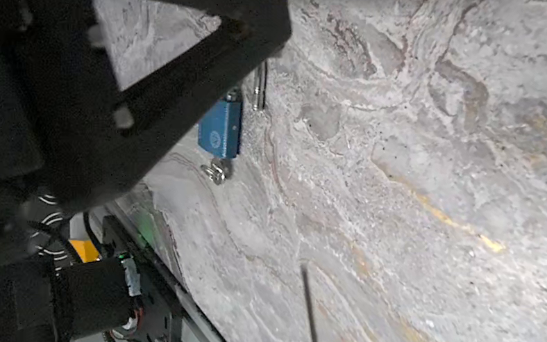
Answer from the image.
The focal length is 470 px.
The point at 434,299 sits 18.3 cm from the camera.
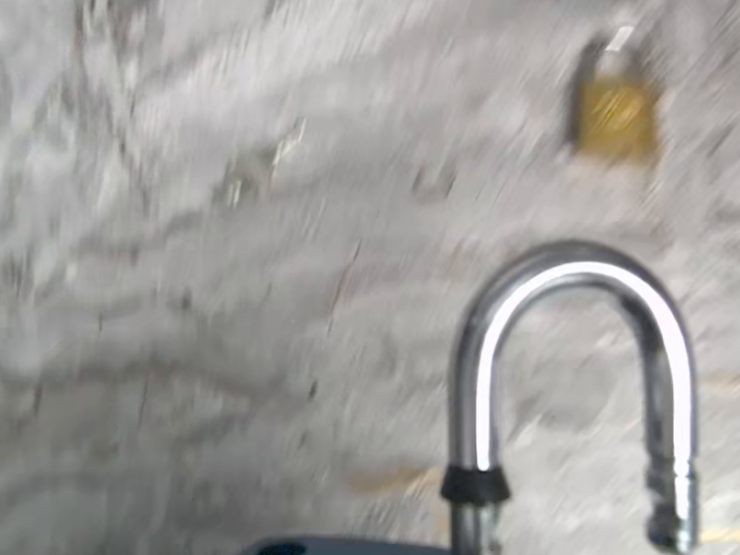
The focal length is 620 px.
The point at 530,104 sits 21.2 cm from the camera.
